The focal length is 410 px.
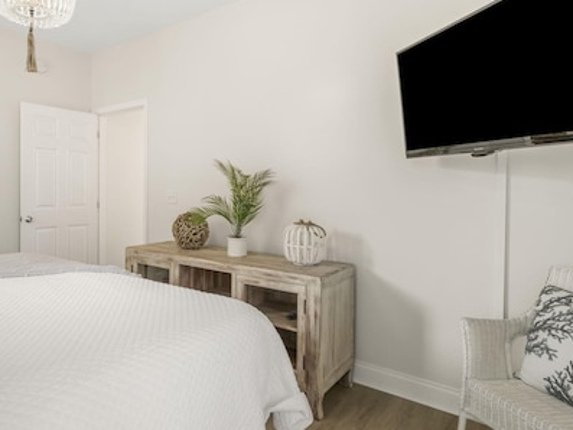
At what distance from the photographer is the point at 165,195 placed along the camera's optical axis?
357 cm

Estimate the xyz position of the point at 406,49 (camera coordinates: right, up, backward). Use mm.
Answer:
(624, 894, -2259)

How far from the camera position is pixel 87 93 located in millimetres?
4065

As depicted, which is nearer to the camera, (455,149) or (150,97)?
(455,149)

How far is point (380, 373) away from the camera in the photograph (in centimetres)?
268

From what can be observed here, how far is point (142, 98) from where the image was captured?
3.66m

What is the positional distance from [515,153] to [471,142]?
363 millimetres

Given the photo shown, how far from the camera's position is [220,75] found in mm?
3177

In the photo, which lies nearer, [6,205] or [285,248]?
[285,248]

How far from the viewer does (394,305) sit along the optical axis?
2.62 m

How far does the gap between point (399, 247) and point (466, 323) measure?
2.24ft

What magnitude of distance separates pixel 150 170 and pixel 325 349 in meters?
2.27

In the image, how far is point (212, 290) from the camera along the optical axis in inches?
117

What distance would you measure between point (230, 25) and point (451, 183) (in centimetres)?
200

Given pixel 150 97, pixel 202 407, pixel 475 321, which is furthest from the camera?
pixel 150 97

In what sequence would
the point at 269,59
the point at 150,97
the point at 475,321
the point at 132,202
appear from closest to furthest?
the point at 475,321 < the point at 269,59 < the point at 150,97 < the point at 132,202

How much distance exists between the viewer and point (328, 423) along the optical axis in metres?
2.27

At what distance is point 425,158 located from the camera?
246cm

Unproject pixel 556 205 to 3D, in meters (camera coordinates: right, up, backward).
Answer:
(1.27, 0.06, -2.19)

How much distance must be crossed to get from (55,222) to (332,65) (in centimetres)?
299

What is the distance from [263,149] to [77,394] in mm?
2333

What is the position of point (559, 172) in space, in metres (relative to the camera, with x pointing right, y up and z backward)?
(1.28, 0.22, -2.17)

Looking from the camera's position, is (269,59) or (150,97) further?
(150,97)
